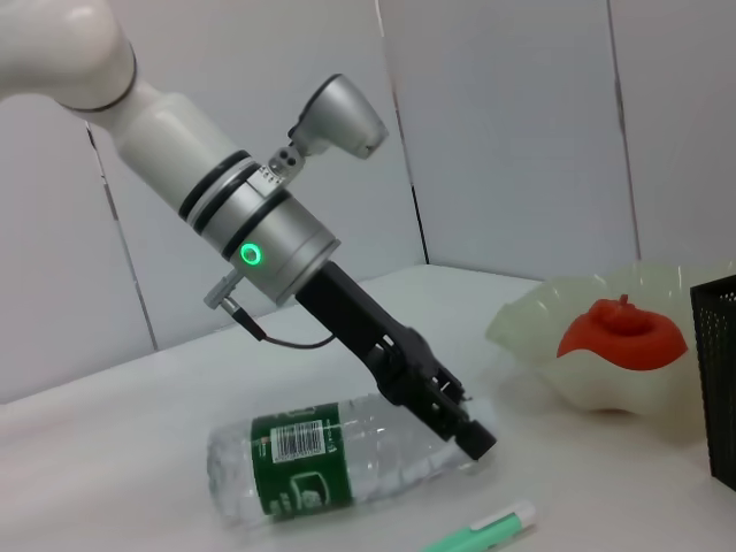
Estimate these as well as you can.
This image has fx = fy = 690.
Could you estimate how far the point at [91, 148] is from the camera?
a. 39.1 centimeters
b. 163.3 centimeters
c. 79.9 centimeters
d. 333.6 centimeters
c

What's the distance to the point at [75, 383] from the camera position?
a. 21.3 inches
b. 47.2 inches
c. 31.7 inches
c

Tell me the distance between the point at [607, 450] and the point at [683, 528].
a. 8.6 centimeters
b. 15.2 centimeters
a

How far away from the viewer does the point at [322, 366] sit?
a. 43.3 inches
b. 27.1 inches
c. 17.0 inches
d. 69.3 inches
b

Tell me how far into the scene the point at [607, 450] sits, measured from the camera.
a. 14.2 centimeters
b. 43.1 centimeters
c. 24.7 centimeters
b

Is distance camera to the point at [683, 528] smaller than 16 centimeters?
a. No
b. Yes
a

